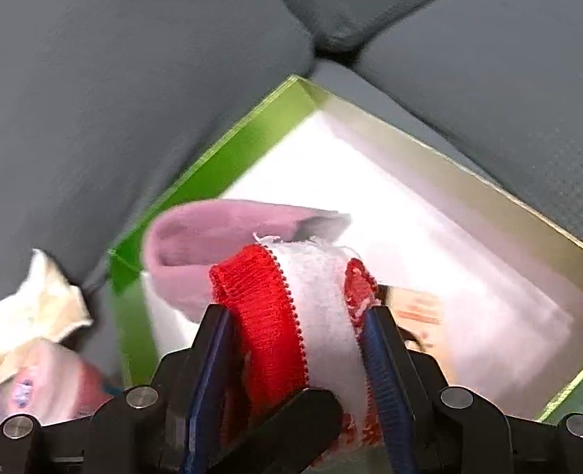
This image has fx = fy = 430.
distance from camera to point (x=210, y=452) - 8.1 cm
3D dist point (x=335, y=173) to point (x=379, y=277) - 9.8 cm
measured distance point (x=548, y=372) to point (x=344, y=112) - 18.9 cm
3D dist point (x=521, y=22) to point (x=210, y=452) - 39.4 cm
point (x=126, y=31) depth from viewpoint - 34.6 cm
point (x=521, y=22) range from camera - 30.7 cm
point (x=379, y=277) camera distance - 24.6 cm
